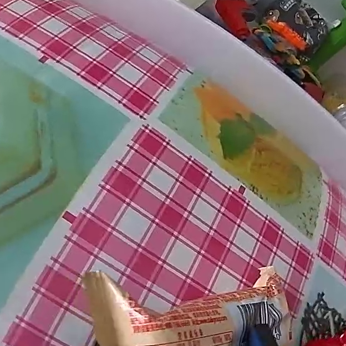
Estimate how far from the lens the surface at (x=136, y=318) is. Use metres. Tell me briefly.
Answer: The surface at (x=136, y=318) is at a depth of 0.088 m.
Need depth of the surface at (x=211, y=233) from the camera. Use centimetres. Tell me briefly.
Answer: From the viewpoint of this photo, the surface at (x=211, y=233) is 15.5 cm away.
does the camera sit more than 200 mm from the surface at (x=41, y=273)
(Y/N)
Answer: N
